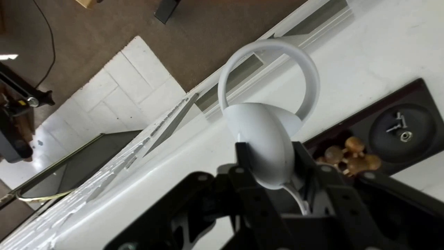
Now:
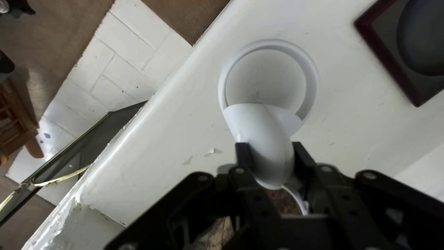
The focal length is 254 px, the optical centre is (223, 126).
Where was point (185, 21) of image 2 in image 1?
[184, 71]
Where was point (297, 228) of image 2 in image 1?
on the gripper
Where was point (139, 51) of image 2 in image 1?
[139, 88]
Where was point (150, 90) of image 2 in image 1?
[141, 122]
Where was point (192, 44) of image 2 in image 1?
[187, 91]
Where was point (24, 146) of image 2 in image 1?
hidden
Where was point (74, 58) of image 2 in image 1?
[81, 82]
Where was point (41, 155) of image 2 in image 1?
[30, 159]
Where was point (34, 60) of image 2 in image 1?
[46, 78]
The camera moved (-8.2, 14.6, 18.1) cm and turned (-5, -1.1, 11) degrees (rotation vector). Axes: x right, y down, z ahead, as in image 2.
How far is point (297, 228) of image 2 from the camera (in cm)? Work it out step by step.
Match in image 1: it moves with the camera, so can't triangulate
Depth: about 8.9 cm
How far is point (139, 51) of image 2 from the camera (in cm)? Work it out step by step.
Match in image 1: (139, 88)
Lens distortion: small
Without the rotation = (139, 88) rotated by (5, 1.1, -11) degrees = (135, 82)
Shift in y = 82 - 51 = 31 px
Pixels from centre = 82 - 126 = -44 px
Depth = (focal length * move down - pixels from centre * move ahead) / shift = (254 * 14.6 - (-44) * 18.1) / 31 = (3708.4 - (-796.4)) / 31 = 4504.8 / 31 = 145.3 cm
